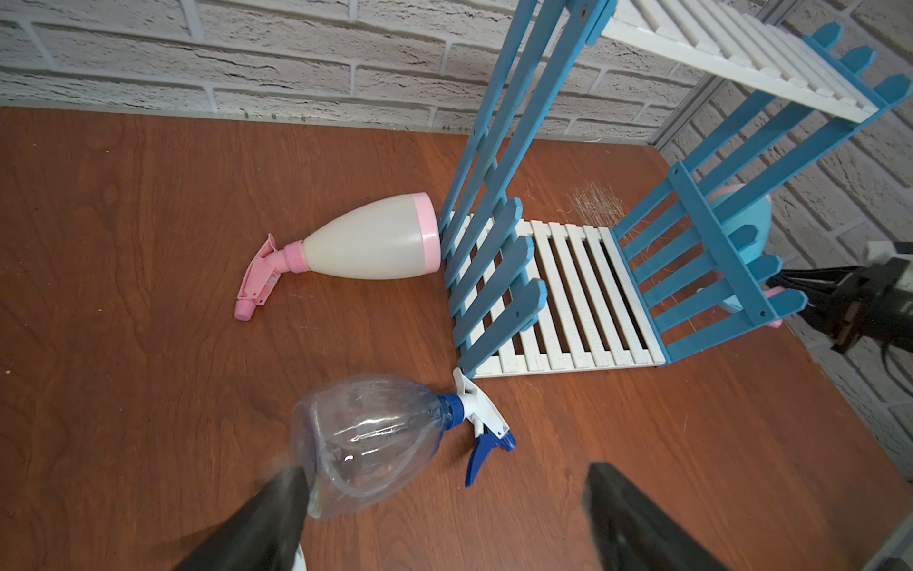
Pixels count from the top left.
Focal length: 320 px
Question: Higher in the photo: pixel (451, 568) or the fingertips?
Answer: the fingertips

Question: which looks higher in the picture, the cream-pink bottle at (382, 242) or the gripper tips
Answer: the cream-pink bottle at (382, 242)

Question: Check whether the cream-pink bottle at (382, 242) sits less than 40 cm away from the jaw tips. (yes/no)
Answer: yes

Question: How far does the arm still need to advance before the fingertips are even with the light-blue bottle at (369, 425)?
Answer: 10.5 cm

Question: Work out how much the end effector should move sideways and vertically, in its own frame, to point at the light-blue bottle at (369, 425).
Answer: 5.8 cm to the left, 9.6 cm down

